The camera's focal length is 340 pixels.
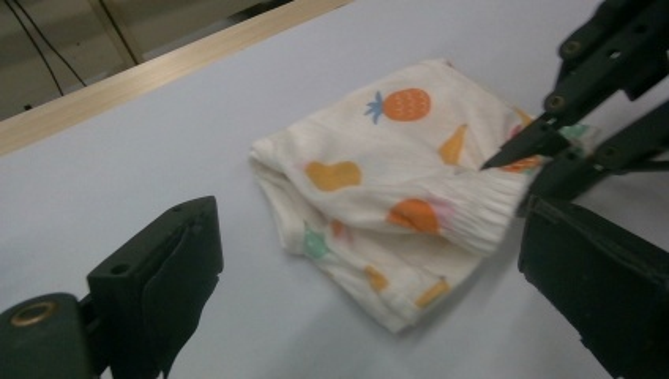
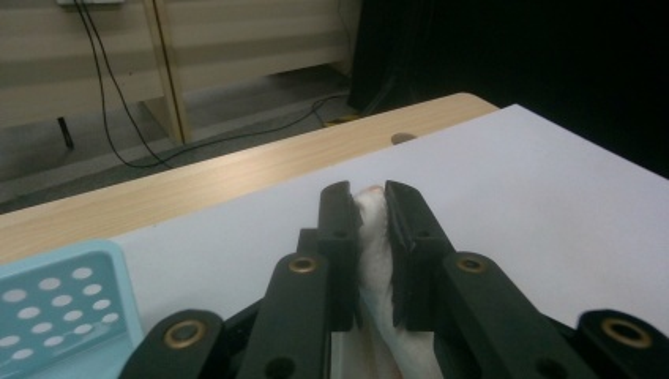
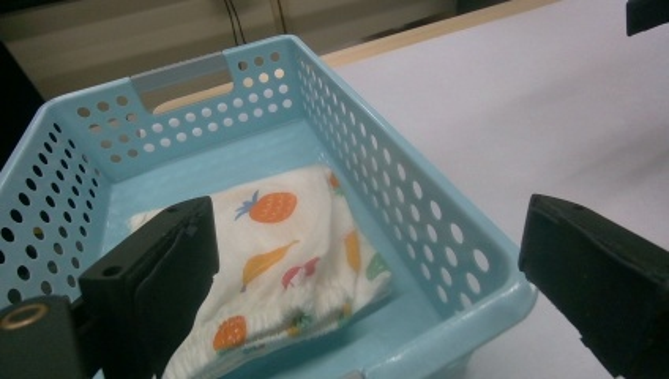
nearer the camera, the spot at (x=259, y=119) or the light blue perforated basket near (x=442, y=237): The light blue perforated basket near (x=442, y=237).
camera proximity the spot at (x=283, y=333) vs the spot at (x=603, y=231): The spot at (x=603, y=231).
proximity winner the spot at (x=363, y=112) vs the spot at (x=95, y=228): The spot at (x=363, y=112).
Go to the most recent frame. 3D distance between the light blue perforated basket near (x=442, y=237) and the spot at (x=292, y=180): 5.2 in.
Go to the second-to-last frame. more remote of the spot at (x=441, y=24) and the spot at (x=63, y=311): The spot at (x=441, y=24).
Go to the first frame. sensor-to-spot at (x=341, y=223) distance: 6.1 in.
